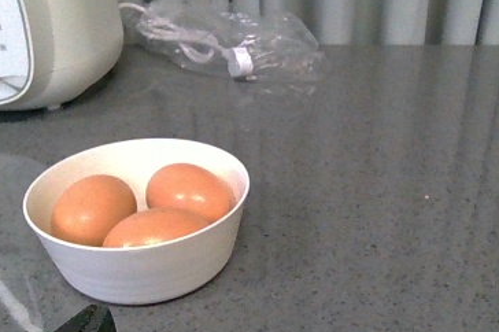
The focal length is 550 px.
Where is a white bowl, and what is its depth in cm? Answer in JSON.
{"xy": [147, 275], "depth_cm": 25.6}
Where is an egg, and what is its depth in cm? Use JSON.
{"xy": [92, 206], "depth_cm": 28.6}
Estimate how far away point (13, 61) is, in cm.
44.1
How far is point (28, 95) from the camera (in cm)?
46.4
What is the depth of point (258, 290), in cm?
29.1
